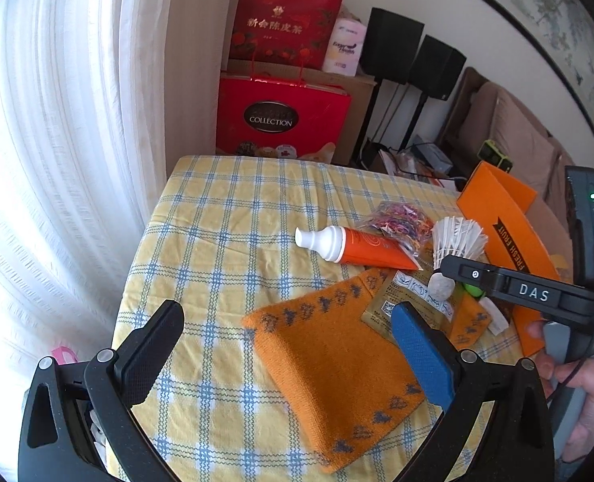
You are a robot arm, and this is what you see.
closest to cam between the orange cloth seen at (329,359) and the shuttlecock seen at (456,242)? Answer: the orange cloth
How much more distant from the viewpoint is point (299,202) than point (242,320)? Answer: approx. 114 millimeters
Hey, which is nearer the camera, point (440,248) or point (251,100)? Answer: point (440,248)
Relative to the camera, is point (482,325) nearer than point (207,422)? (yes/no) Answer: no
